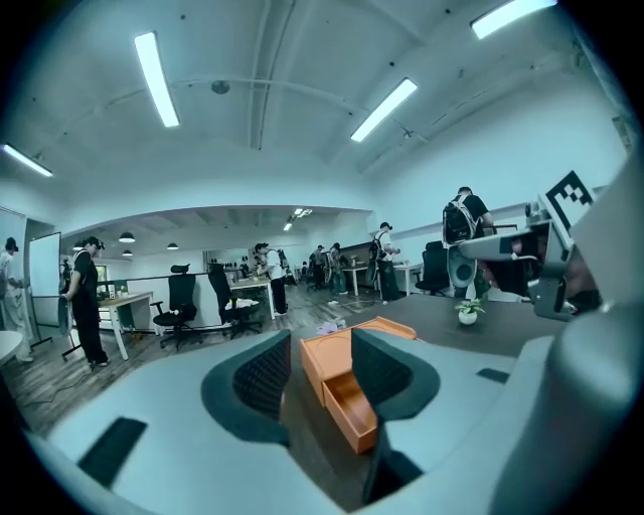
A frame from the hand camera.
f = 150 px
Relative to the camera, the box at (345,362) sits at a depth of 0.26 m.
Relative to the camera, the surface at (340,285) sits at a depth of 4.37 m.
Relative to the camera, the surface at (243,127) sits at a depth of 2.04 m.
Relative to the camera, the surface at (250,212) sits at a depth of 4.53 m.
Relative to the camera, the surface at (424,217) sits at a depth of 2.60 m.
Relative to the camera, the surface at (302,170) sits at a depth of 2.91 m.
